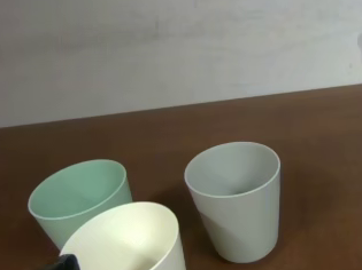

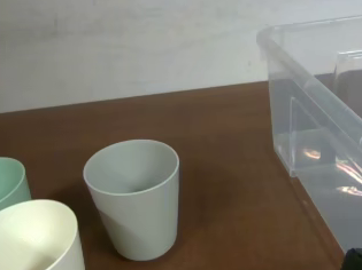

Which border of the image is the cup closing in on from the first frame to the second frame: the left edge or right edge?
Left edge.
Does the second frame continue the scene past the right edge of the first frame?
Yes.
